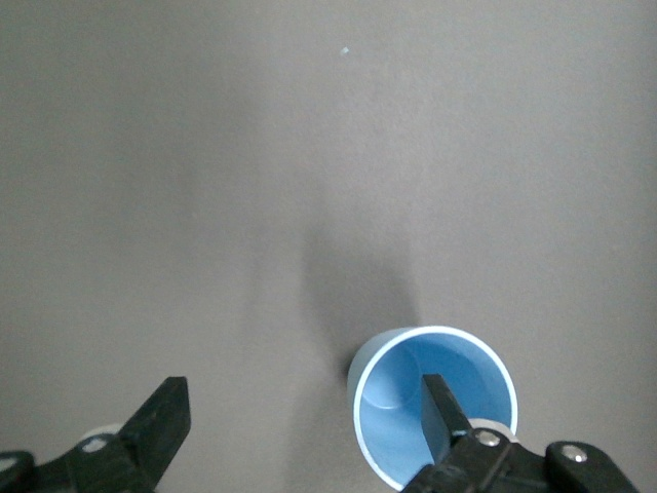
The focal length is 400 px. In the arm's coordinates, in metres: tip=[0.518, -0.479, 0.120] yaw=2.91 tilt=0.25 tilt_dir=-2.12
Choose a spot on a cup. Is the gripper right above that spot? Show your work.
Cup: pixel (388, 367)
Spot straight below the gripper: (304, 362)
Offset right in the picture ≈ 0.061 m
Offset up in the picture ≈ -0.004 m
Picture right, in the arm's axes = (cos(yaw), sin(yaw)) = (cos(2.91), sin(2.91)) = (-0.973, 0.230)
Picture up, in the arm's axes = (-sin(yaw), cos(yaw)) = (-0.230, -0.973)
Move = offset right · picture right + offset up · picture up = 0.061 · (-0.973, 0.230) + (-0.004) · (-0.230, -0.973) = (-0.058, 0.018) m
Target = tip + move = (0.518, -0.479) + (-0.058, 0.018) = (0.460, -0.461) m
Length of the move = √((-0.058)² + 0.018²) = 0.061 m
Lined up (within 0.02 m)? 0.061 ≥ 0.02, so no
